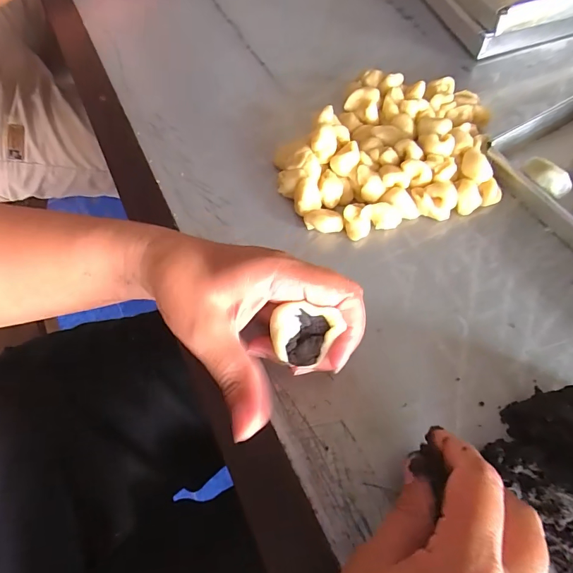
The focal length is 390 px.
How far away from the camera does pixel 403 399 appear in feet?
0.87

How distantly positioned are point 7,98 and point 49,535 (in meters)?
0.60

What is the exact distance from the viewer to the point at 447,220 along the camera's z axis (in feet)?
1.08

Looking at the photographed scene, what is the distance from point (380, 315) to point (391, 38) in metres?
0.34

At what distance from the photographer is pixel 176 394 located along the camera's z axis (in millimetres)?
386

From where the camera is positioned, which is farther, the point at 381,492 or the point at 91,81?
the point at 91,81

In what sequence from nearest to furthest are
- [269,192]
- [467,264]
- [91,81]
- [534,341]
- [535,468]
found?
[535,468]
[534,341]
[467,264]
[269,192]
[91,81]

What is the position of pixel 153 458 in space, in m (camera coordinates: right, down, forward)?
(-0.127, 0.164, 0.376)

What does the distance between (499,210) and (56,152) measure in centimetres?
61.3

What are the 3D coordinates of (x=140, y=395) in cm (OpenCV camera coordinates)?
(-14.0, 10.5, 37.9)

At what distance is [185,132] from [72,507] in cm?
35.6

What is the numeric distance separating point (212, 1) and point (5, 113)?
351 millimetres

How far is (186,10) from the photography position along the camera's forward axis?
49.0cm

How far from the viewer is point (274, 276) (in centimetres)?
21.8

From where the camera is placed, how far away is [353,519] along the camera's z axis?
0.766 ft

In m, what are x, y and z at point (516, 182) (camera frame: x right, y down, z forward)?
(0.189, -0.086, 0.324)

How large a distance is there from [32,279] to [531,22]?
0.49 m

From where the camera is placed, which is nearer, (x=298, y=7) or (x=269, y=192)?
(x=269, y=192)

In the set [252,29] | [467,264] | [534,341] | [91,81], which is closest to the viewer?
[534,341]

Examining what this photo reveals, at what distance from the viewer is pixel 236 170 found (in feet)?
1.19

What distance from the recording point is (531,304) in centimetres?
29.3

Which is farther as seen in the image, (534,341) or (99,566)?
(99,566)

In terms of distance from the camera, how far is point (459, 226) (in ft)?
1.08
